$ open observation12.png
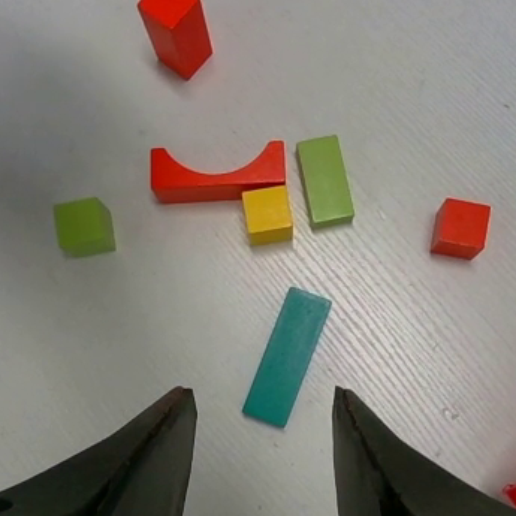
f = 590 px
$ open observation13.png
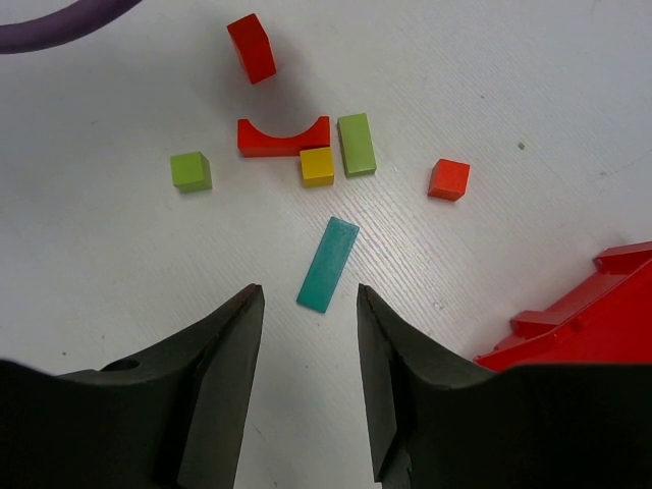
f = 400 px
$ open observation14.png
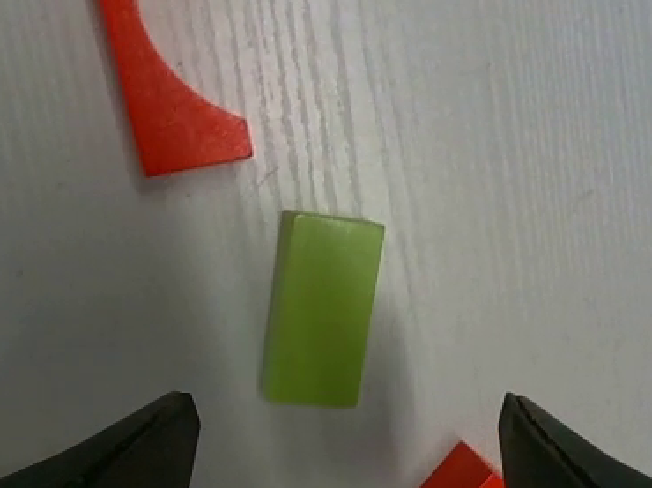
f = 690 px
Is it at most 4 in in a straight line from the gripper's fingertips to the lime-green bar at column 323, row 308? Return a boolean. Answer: True
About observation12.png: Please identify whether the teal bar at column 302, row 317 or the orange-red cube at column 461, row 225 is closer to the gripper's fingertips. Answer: The teal bar
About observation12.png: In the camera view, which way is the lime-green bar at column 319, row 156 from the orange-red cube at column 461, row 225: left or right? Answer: Left
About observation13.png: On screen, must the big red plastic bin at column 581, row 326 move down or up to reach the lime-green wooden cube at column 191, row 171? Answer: Up
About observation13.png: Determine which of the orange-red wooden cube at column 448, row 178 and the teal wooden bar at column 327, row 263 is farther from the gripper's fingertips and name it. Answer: The orange-red wooden cube
